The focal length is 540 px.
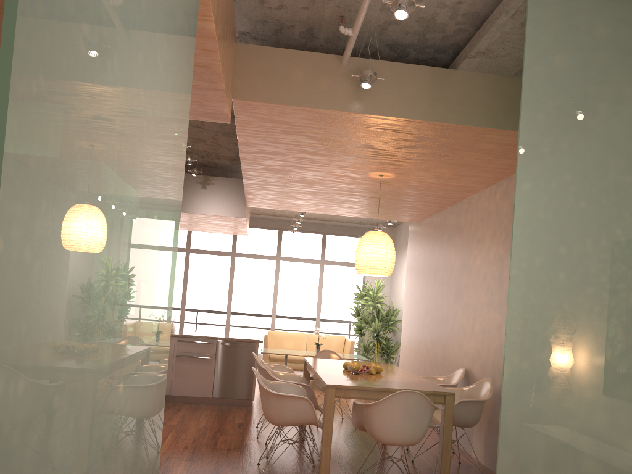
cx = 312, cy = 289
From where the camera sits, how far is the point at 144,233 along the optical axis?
1363 millimetres

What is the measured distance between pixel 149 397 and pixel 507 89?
3.53m

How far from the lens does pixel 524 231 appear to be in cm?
287

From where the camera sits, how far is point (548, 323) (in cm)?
287

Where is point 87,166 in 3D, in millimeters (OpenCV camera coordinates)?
(-369, -203, 894)

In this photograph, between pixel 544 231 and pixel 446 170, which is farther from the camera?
pixel 446 170

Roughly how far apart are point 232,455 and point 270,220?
8117mm

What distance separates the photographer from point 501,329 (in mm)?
5139

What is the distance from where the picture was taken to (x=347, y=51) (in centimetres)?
365

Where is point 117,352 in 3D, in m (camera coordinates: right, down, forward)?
(-0.42, 0.14, 1.19)

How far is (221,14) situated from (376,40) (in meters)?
1.69

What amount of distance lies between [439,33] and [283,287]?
8921mm

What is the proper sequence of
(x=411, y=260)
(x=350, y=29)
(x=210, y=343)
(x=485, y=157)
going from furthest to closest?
(x=411, y=260) → (x=210, y=343) → (x=485, y=157) → (x=350, y=29)

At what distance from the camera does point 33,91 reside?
673 mm

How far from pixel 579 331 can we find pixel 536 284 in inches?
13.4

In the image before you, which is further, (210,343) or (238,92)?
(210,343)

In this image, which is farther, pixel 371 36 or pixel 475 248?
pixel 475 248

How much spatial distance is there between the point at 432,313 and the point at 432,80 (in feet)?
12.5

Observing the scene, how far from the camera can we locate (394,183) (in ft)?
19.3

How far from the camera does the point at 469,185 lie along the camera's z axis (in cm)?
571

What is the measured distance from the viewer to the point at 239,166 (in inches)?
321

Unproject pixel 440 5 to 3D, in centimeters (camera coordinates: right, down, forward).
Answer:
(83, -183, 352)

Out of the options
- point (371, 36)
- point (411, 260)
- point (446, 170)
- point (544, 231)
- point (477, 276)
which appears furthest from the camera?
point (411, 260)
